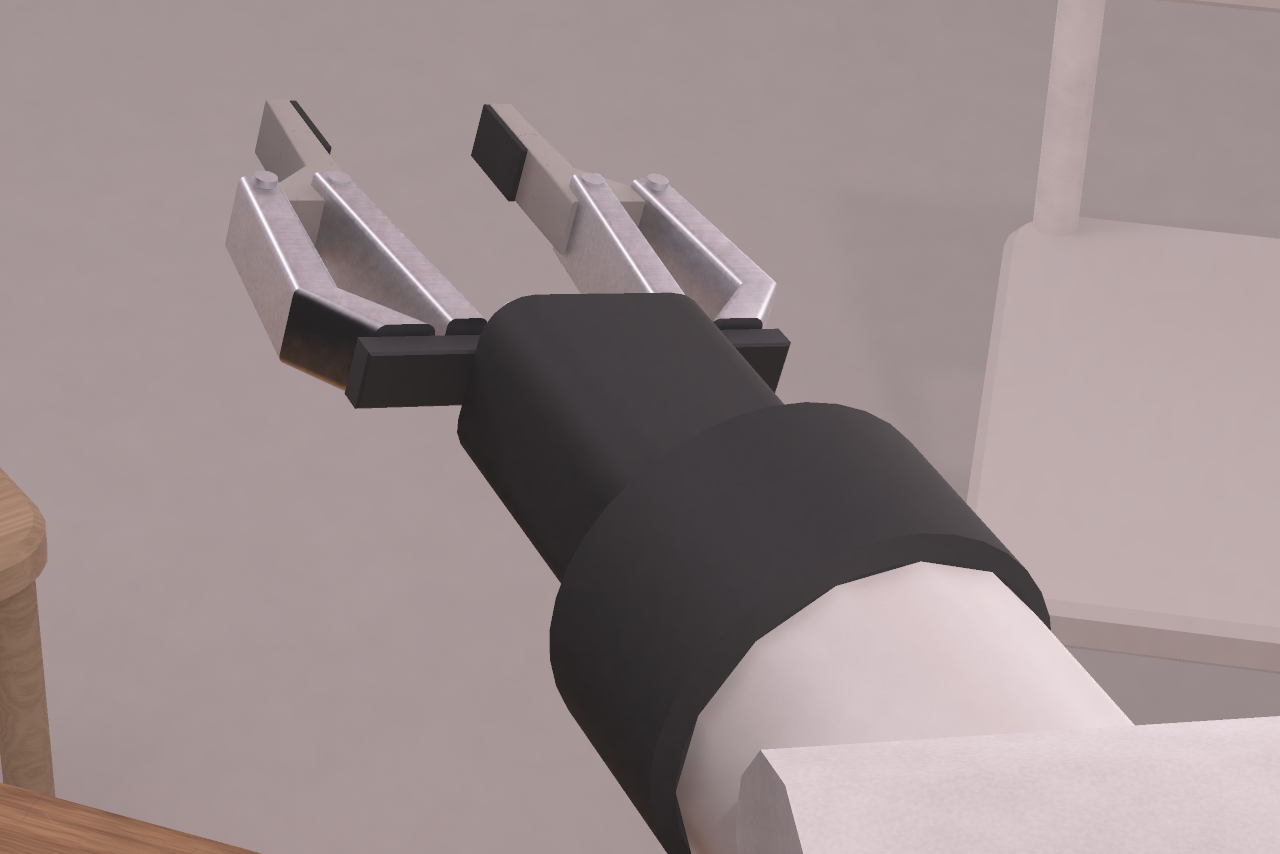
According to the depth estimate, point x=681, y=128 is 10.1 feet from the camera.
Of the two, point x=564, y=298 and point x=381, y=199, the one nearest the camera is point x=564, y=298.
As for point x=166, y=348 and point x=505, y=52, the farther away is point x=505, y=52.
